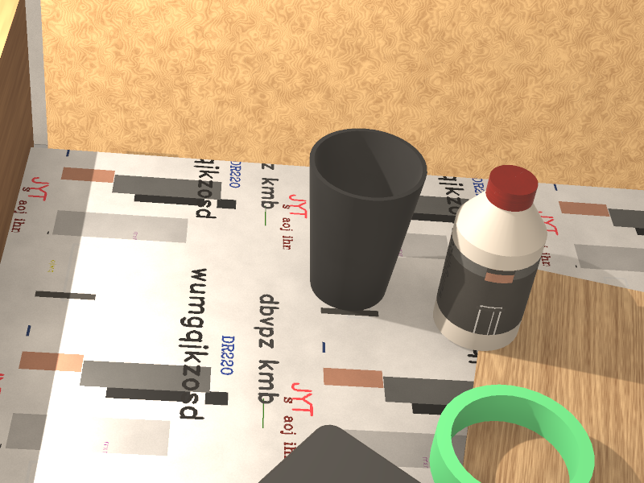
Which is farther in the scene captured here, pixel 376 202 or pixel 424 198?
pixel 424 198

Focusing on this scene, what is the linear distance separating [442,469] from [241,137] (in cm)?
52.2

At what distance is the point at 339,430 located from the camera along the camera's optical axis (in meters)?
0.704

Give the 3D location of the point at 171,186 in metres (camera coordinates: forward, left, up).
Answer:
(0.876, 0.111, 0.041)

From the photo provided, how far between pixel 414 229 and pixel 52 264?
0.854ft

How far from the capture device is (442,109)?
3.638 ft

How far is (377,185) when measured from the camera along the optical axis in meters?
0.795

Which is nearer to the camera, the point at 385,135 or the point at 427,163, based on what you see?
the point at 385,135

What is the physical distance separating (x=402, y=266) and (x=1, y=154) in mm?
284

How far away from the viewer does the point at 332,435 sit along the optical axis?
2.298 ft

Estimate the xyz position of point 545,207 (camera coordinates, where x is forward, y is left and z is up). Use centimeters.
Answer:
(90.7, -17.1, 2.6)

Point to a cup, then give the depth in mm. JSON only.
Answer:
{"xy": [356, 223], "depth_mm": 735}

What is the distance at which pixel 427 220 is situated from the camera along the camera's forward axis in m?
0.879

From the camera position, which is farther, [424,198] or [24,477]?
[424,198]

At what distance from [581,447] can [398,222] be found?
176mm

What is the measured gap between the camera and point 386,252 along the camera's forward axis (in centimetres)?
76.2

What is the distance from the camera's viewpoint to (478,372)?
0.764 m

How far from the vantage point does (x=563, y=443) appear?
71.4 centimetres
